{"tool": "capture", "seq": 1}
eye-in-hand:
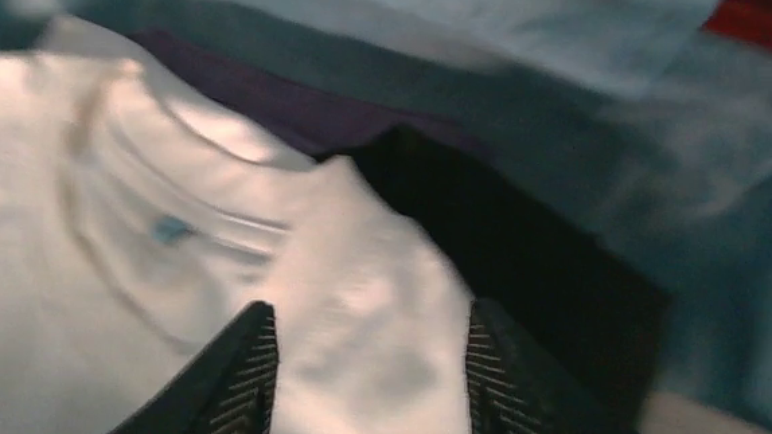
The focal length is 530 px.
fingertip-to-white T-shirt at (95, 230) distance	17.9 centimeters.
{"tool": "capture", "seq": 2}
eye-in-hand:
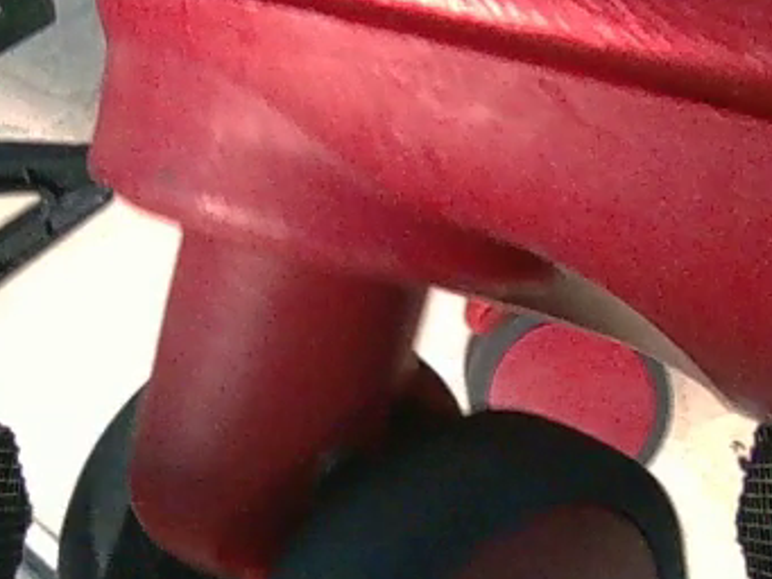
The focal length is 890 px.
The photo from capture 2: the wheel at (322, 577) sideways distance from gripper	0.5 centimeters to the left.
